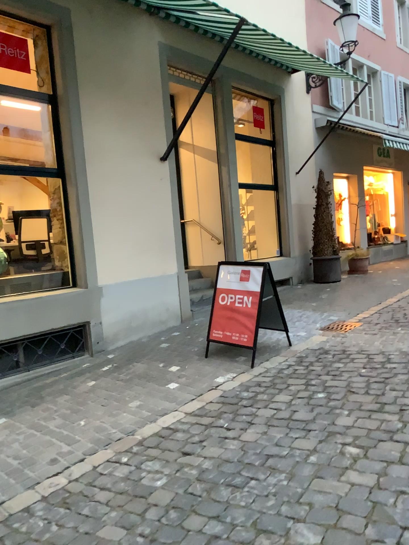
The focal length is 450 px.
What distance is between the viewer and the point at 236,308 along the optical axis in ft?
15.4

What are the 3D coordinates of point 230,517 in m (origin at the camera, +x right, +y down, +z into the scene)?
(0.13, 1.20, 2.15)

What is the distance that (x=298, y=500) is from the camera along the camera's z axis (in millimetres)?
2201

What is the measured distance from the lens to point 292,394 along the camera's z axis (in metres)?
3.60

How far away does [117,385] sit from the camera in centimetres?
423

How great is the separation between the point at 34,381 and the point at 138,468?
7.05ft

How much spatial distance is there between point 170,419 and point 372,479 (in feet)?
5.27

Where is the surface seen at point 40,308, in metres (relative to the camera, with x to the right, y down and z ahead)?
(-1.74, 0.45, 4.82)

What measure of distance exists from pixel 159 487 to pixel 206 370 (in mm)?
1956

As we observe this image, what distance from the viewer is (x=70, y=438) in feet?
10.8

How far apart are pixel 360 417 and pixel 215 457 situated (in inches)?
39.6

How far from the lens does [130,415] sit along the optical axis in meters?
3.59

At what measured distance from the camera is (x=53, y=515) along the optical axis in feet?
7.95

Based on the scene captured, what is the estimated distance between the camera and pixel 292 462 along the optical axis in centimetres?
257

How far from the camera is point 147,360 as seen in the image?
4855 mm

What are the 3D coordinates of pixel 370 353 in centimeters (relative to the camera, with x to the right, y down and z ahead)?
(159, 83, 430)
